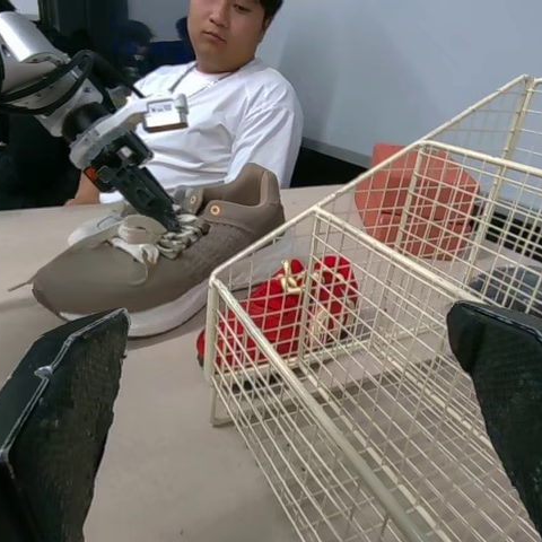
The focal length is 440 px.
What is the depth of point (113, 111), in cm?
37.1
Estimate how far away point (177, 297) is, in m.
0.38
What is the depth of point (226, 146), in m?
0.90
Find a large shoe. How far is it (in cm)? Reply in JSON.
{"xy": [139, 268], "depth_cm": 35.1}
